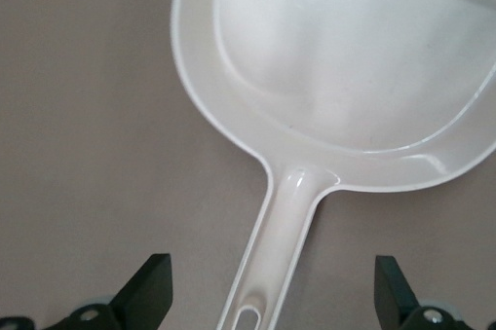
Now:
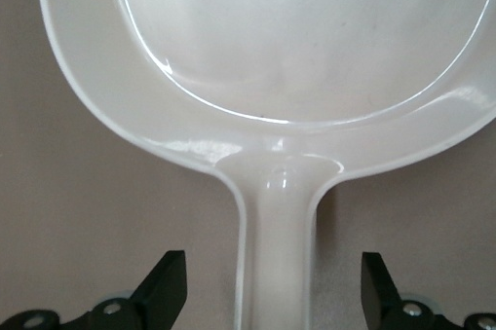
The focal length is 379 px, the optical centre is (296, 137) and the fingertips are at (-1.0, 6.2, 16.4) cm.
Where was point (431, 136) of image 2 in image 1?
[405, 179]
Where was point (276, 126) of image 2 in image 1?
[299, 136]
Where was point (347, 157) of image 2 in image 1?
[346, 174]
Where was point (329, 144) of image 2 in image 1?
[335, 162]
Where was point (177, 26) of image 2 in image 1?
[251, 43]
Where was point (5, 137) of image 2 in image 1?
[88, 76]
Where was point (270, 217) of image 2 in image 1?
[282, 199]
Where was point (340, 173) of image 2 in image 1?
[338, 184]
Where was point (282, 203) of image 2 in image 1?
[294, 193]
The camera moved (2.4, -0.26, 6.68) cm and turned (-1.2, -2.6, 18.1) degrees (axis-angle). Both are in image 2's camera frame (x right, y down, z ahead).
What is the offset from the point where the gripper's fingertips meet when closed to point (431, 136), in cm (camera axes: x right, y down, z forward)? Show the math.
In image 1: (405, 179)
Lens distortion: small
Without the rotation = (405, 179) rotated by (1.2, 2.6, -18.1) degrees = (430, 133)
Shift in y = 133 - 136 = -3 px, too small to triangulate
Depth by eye ~ 15.9 cm
Right of the camera = (x - centre x) * depth / focal length = (431 - 296) * 15.9 / 379 = 5.7 cm
Down from the camera = (y - centre y) * depth / focal length = (136 - 137) * 15.9 / 379 = 0.0 cm
From the fingertips = (right, down, depth) - fingertips = (5.7, 0.0, 15.9) - (-1.0, 6.2, 16.4) = (6.7, -6.2, -0.5) cm
Between the fingers? no
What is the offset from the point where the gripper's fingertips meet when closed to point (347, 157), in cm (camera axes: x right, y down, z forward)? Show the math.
In image 1: (346, 174)
Lens distortion: small
Without the rotation = (346, 174) rotated by (1.2, 2.6, -18.1) degrees = (371, 146)
Shift in x = 371 - 347 = 24 px
Pixels from centre = 371 - 296 = 75 px
Depth = (focal length * move right - pixels from centre * move ahead) / shift = (379 * 2.4 - 75 * 6.68) / 24 = (909.6 - 501) / 24 = 408.6 / 24 = 17.0 cm
Right of the camera = (x - centre x) * depth / focal length = (347 - 296) * 17.0 / 379 = 2.3 cm
Down from the camera = (y - centre y) * depth / focal length = (157 - 137) * 17.0 / 379 = 0.9 cm
From the fingertips = (right, down, depth) - fingertips = (2.3, 0.9, 17.0) - (-1.0, 6.2, 16.4) = (3.3, -5.3, 0.6) cm
Between the fingers? no
